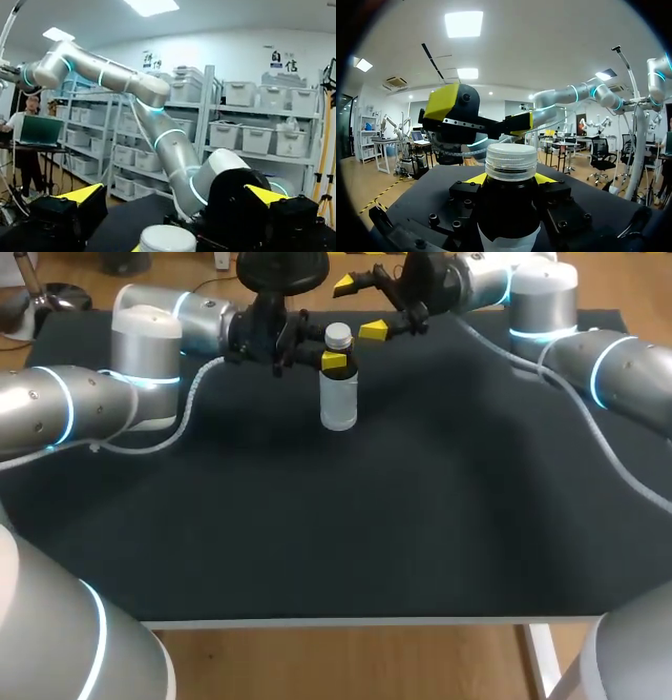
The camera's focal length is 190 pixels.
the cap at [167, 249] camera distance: 0.10 metres
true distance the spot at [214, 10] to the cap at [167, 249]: 2.57 metres
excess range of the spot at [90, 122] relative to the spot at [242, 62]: 0.55 metres
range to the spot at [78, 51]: 0.61 metres
